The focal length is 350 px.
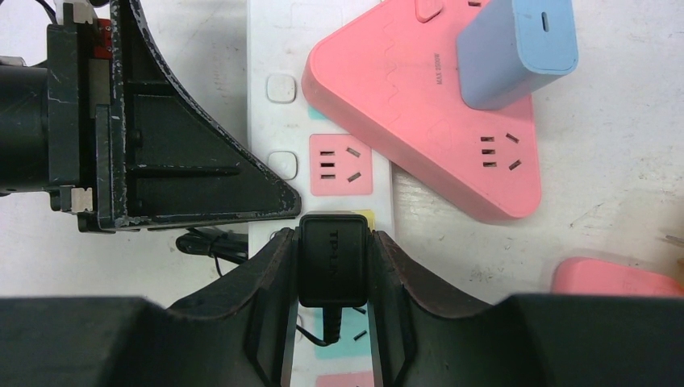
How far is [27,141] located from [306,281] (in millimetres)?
125

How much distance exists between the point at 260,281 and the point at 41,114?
4.89 inches

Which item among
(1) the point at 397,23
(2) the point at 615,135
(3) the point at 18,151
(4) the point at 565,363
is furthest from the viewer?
(2) the point at 615,135

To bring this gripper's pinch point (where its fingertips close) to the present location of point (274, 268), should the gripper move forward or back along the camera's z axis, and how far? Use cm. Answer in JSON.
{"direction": "back", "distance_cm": 5.1}

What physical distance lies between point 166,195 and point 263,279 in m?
0.09

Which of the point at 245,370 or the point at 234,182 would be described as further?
the point at 234,182

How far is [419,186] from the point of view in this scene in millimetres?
217

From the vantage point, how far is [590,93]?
199 millimetres

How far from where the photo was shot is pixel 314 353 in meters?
0.19

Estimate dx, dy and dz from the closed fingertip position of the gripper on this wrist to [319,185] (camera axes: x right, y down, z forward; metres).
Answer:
(-0.008, -0.022, 0.040)

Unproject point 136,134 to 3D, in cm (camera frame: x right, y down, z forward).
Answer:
(-8.8, -2.5, 15.0)

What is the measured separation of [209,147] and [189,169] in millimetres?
14

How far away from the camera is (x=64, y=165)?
0.13 metres

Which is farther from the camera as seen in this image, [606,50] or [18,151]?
[606,50]

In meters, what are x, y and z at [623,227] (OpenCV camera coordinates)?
(0.156, 0.019, 0.191)

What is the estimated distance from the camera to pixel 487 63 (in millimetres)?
152

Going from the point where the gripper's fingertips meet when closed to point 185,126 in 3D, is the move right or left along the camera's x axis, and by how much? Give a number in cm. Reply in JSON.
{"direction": "left", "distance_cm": 6.8}

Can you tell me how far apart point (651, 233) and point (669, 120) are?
6.3 centimetres

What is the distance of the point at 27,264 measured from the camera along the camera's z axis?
285 millimetres

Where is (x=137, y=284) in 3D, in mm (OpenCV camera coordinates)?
(-151, 68, 260)

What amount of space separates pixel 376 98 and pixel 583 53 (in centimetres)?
13.5

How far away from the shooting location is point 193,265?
25.0cm

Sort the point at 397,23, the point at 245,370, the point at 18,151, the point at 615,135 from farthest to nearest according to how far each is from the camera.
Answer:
1. the point at 615,135
2. the point at 397,23
3. the point at 18,151
4. the point at 245,370

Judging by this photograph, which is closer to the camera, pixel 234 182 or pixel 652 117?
pixel 234 182

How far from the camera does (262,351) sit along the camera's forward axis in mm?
78

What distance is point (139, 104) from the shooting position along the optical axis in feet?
0.50

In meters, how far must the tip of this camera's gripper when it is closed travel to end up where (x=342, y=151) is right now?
0.06
